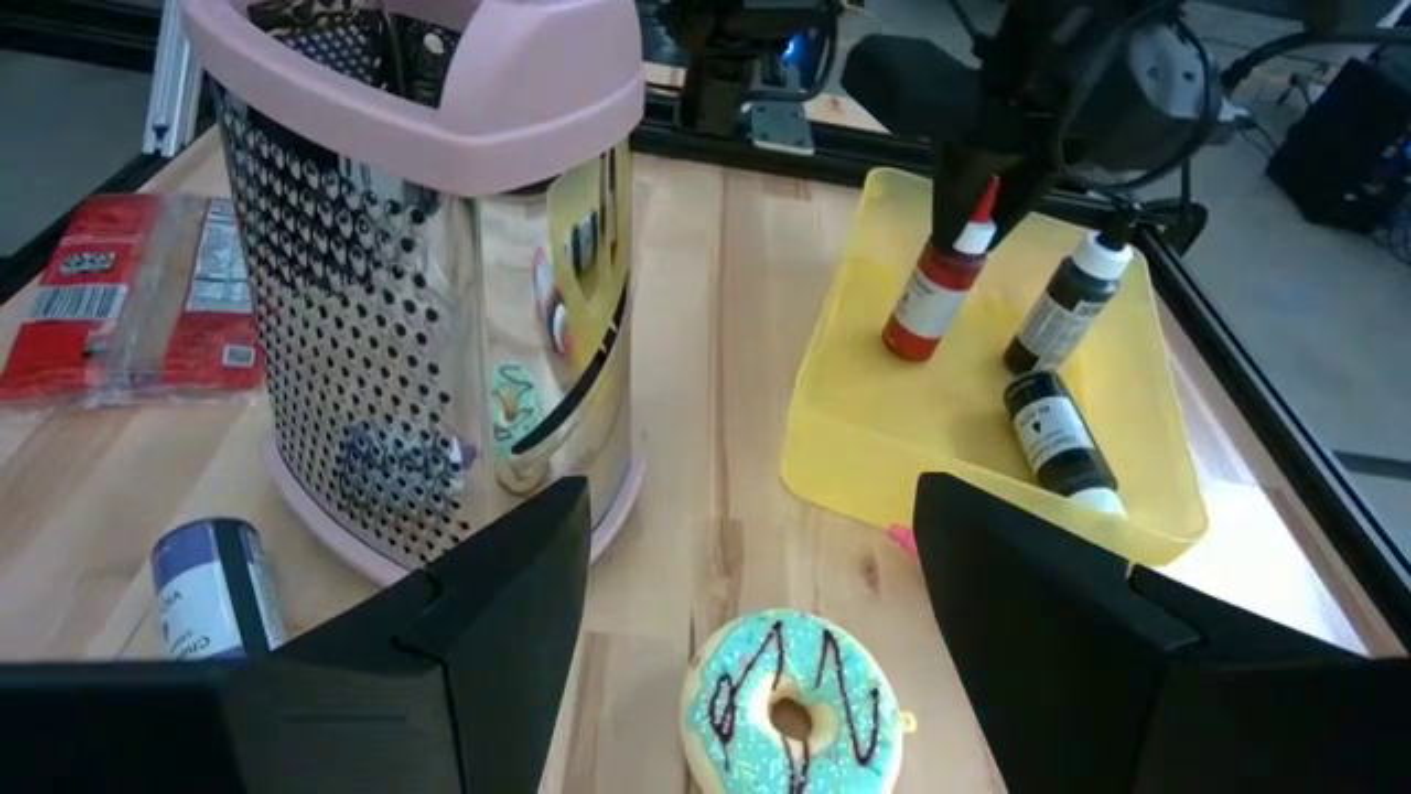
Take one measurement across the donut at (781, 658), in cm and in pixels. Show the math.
Actual span: about 7.8 cm
Edges: (682, 701), (896, 701)
Apparent span = 896 - 682 = 214 px
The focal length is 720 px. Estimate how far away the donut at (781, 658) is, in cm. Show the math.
Distance = focal length * actual span / apparent span = 720 * 7.8 / 214 = 26.2 cm
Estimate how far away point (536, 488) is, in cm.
24.5
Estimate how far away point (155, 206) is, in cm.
41.3
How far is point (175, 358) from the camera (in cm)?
34.4
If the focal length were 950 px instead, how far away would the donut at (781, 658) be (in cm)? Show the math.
Distance = focal length * actual span / apparent span = 950 * 7.8 / 214 = 34.6 cm
